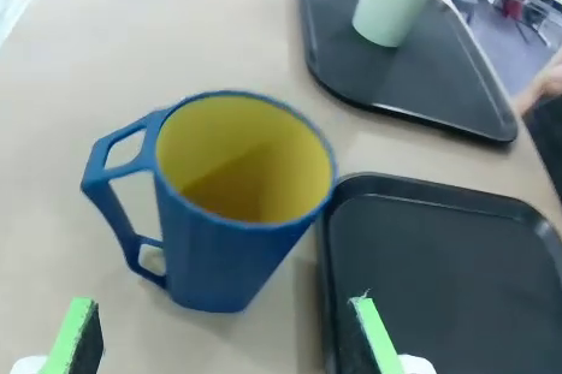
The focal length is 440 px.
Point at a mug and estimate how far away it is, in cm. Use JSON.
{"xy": [243, 171], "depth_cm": 23.1}
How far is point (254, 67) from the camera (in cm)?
39.9
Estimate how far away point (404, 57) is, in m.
0.458
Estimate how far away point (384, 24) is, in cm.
44.1
